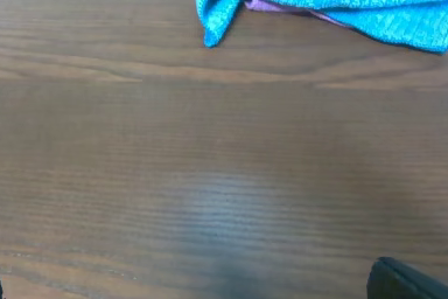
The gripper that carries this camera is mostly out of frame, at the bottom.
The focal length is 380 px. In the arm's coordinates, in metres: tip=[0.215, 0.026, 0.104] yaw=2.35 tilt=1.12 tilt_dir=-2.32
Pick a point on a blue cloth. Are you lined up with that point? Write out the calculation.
Blue cloth: at (406, 12)
Going straight down, the gripper lands: below the image
Error right in the image ≈ 0.189 m
Error up in the image ≈ 0.265 m
Image right, in the arm's axes = (cos(yaw), sin(yaw)) = (cos(2.35), sin(2.35)) = (-0.703, 0.711)
Image up, in the arm's axes = (-sin(yaw), cos(yaw)) = (-0.711, -0.703)
Move = error right × image right + error up × image up = 0.189 × (-0.703, 0.711) + 0.265 × (-0.711, -0.703) = (-0.321, -0.052) m
Target = tip + move = (0.215, 0.026) + (-0.321, -0.052) = (-0.106, -0.026) m
Distance to move = √((-0.321)² + (-0.052)²) = 0.325 m
Lined up (within 0.02 m)? 0.325 ≥ 0.02, so no
